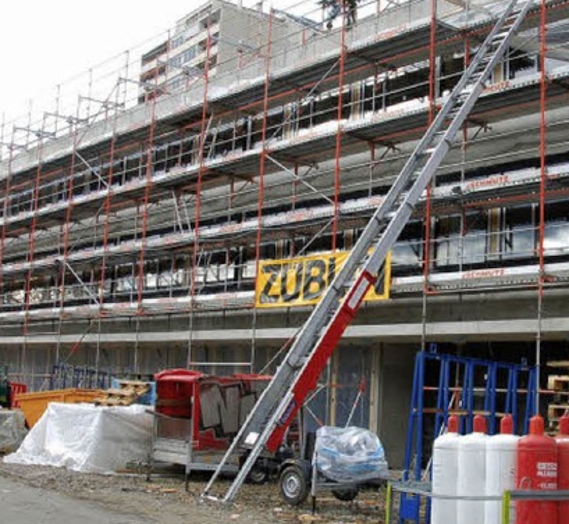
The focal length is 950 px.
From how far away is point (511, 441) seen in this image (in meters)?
7.99

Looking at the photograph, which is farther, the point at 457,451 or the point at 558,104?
the point at 558,104

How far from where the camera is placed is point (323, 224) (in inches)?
836

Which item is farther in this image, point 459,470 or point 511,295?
point 511,295

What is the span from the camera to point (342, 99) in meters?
23.2

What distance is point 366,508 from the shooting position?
47.3 feet

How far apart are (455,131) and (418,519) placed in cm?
825

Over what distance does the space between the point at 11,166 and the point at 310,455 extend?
2459 cm

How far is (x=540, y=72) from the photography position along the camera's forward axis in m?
17.0

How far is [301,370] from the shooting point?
14.8 m

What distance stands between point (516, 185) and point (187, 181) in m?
11.8

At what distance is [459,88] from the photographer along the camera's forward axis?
55.8ft

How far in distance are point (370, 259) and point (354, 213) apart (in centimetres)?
534

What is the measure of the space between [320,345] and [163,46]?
213 feet

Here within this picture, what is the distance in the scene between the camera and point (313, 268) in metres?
19.9

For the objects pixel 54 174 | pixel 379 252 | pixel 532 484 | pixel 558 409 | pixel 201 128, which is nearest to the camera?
pixel 532 484

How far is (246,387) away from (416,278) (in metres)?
3.84

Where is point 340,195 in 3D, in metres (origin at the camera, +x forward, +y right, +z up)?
(22.29, 1.32, 1.58)

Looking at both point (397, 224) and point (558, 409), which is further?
point (397, 224)

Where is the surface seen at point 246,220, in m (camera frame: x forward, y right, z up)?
(25.01, -0.99, 1.10)

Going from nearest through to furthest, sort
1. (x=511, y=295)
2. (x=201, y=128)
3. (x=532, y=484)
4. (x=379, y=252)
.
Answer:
(x=532, y=484) → (x=379, y=252) → (x=511, y=295) → (x=201, y=128)

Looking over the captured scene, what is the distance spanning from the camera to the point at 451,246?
19.5 metres

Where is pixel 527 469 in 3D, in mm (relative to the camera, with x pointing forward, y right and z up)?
(7871, 2045, -1741)
